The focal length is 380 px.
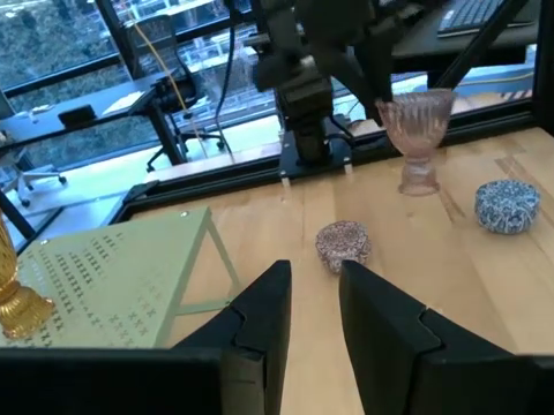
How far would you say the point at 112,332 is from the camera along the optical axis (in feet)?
0.878

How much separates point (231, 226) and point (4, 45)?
3.713 m

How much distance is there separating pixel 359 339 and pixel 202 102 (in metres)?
3.452

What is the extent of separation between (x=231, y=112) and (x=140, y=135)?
0.899 metres

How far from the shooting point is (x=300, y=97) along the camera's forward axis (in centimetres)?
57.0

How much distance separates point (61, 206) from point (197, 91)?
58.55 inches

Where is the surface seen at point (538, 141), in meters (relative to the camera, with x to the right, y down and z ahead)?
(0.396, -0.101, 0.560)

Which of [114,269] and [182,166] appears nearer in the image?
[114,269]

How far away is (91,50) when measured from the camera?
126.79 inches

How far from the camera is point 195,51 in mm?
3167

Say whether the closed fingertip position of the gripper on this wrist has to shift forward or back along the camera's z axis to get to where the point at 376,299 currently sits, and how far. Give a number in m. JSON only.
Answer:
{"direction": "back", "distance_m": 0.031}

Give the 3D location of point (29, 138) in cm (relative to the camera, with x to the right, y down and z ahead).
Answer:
(-126.3, -35.0, 189.9)

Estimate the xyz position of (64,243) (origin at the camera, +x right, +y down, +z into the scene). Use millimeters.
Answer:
(-228, 39, 398)

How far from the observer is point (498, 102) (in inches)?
26.51

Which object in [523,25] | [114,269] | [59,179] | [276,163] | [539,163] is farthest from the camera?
[59,179]

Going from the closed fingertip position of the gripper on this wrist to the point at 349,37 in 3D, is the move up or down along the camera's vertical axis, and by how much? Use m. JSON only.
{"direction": "up", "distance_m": 0.153}

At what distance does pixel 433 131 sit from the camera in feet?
1.156

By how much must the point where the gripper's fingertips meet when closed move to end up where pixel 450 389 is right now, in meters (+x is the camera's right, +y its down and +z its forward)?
(0.012, 0.004, -0.060)

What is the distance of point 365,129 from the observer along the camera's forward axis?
2.395 ft

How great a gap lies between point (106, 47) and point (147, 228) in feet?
11.259

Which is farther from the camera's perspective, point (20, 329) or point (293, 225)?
point (293, 225)

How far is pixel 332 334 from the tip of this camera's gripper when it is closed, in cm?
29.7

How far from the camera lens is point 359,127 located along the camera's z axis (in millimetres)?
743

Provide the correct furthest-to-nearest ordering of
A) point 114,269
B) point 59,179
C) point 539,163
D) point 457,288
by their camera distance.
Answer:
point 59,179 > point 539,163 > point 457,288 > point 114,269

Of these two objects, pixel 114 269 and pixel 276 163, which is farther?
pixel 276 163

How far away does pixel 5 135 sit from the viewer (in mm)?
2087

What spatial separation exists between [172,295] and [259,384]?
249 millimetres
